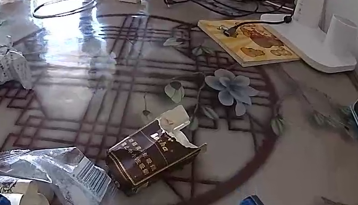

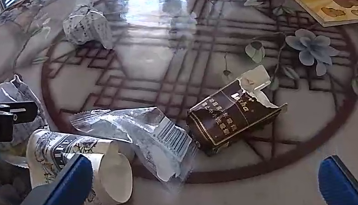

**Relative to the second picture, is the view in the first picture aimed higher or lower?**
higher

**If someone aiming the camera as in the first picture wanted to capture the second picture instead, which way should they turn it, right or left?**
left

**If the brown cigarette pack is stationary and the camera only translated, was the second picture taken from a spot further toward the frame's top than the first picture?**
no

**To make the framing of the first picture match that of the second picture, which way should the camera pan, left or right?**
left

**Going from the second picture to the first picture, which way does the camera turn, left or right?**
right

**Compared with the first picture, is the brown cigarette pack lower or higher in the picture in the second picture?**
higher

